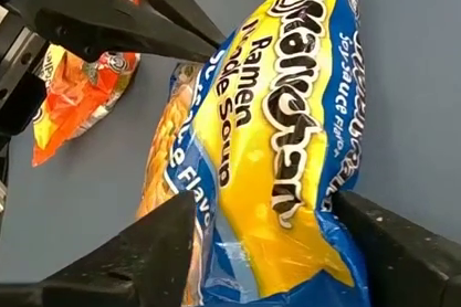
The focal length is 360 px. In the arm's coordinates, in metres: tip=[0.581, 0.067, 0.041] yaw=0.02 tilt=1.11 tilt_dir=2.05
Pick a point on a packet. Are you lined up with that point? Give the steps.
Packet: at (273, 140)
Where the gripper would land if lowered straight down: (273, 208)
Offset right in the image ≈ 0.011 m
Offset up in the image ≈ 0.014 m
Image right, in the arm's axes = (cos(yaw), sin(yaw)) = (cos(0.02), sin(0.02)) = (1.000, 0.020)
Image up, in the arm's axes = (-sin(yaw), cos(yaw)) = (-0.020, 1.000)
Move = offset right × image right + offset up × image up = 0.011 × (1.000, 0.020) + 0.014 × (-0.020, 1.000) = (0.011, 0.014) m
Target = tip + move = (0.581, 0.067) + (0.011, 0.014) = (0.592, 0.081) m
Length of the move = √(0.011² + 0.014²) = 0.018 m
Lined up (within 0.02 m)? 0.018 < 0.02, so yes
